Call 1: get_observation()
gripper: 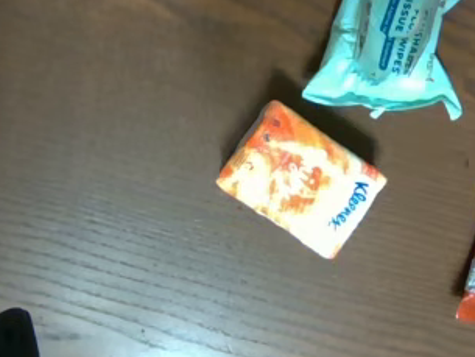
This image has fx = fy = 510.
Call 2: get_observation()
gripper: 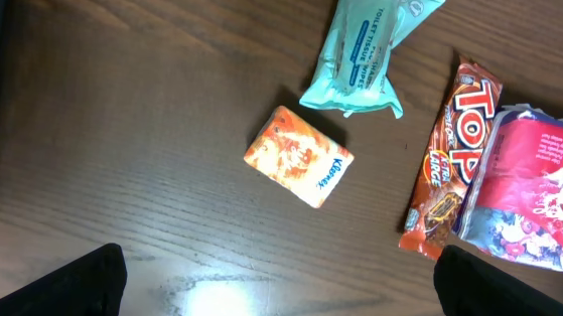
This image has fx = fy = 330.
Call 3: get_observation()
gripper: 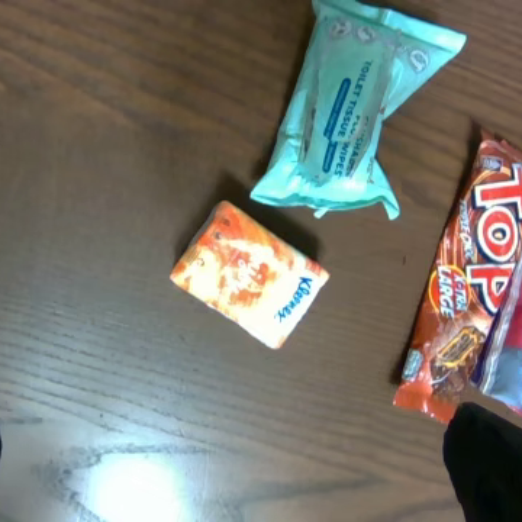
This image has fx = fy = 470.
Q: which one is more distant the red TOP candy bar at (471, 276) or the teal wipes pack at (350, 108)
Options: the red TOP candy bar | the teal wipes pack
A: the red TOP candy bar
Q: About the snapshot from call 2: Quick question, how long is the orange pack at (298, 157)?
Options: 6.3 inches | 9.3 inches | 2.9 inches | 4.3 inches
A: 2.9 inches
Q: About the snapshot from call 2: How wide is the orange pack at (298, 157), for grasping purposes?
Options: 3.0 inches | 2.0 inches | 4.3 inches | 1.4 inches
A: 2.0 inches
